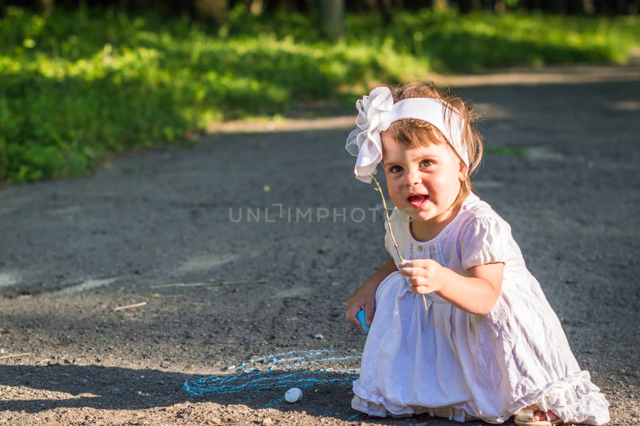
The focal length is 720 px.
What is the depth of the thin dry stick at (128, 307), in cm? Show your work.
Edge pixels: (113, 310), (146, 303)
True size ≈ 16.0 cm
Apparent size = sqrt((146 - 113)^2 + (310 - 303)^2) = 34 px
Distance from the camera = focal length * true size / apparent size = 720 * 16.0 / 34 = 338.8 cm
